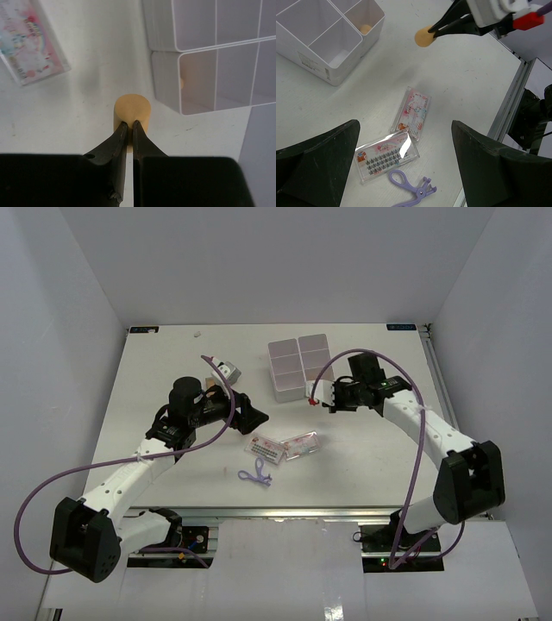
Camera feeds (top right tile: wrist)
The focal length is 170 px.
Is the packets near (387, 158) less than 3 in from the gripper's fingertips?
no
